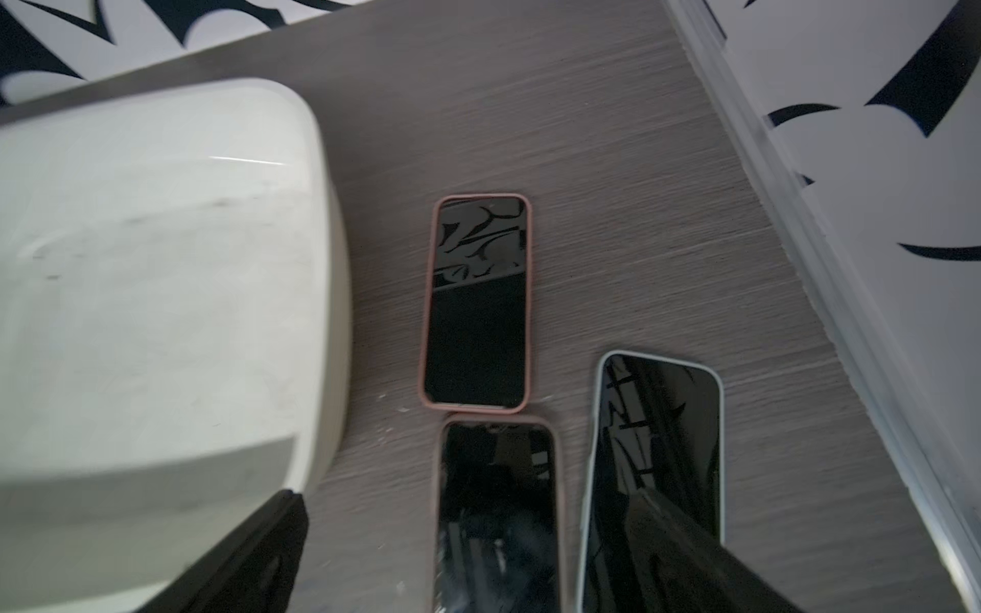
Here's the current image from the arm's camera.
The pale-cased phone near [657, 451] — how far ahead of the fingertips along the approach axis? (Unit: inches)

about 3.5 inches

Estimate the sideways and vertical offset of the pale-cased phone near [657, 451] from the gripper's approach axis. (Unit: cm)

10.8 centimeters to the right / 8.0 centimeters down

